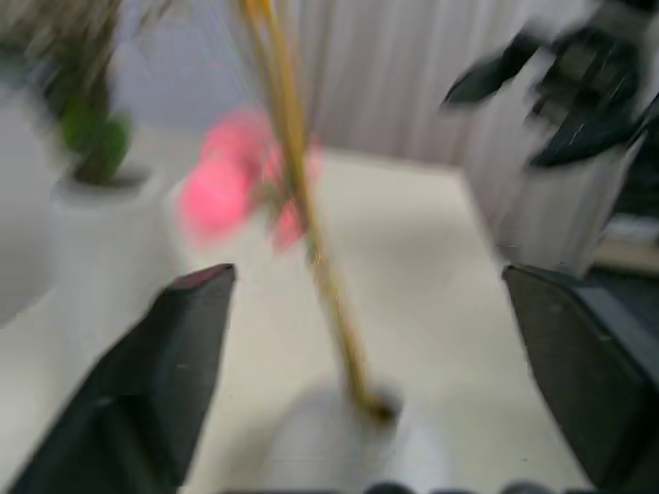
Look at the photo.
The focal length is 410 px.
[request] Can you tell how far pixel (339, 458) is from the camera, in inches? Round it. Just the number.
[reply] 5
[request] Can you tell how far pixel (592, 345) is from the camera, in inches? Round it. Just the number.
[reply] 3
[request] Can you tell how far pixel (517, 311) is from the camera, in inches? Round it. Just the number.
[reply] 4
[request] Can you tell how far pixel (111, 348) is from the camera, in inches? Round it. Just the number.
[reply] 3
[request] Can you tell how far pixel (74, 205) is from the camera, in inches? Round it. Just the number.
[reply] 6
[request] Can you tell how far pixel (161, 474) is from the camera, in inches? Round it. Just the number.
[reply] 3
